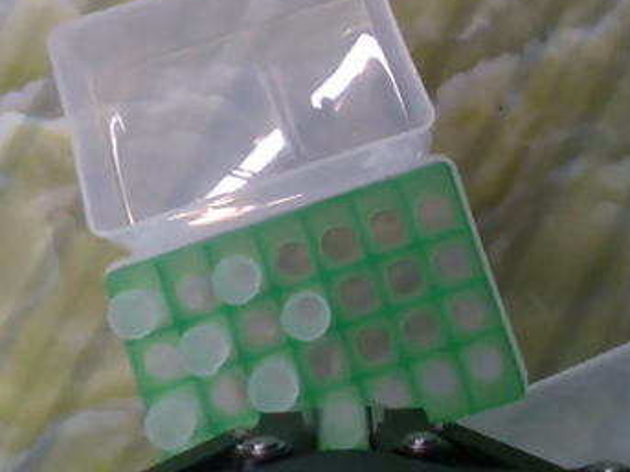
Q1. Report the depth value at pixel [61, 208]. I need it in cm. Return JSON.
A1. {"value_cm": 41.0}

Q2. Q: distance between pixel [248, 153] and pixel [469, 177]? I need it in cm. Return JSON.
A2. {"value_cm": 10.9}

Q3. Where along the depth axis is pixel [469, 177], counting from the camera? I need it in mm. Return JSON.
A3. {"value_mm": 404}

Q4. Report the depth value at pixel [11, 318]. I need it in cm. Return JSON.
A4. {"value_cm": 41.3}

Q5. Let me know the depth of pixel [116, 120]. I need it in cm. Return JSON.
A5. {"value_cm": 40.7}

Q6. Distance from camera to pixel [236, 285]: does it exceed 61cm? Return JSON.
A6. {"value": false}

